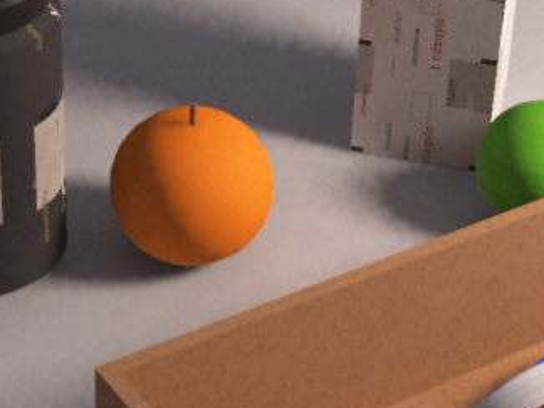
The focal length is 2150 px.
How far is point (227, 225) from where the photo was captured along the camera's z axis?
2.922 feet

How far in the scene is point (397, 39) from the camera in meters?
0.954

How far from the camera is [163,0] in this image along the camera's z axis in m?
1.093

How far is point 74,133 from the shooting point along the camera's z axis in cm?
99.8

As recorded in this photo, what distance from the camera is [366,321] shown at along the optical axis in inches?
32.04
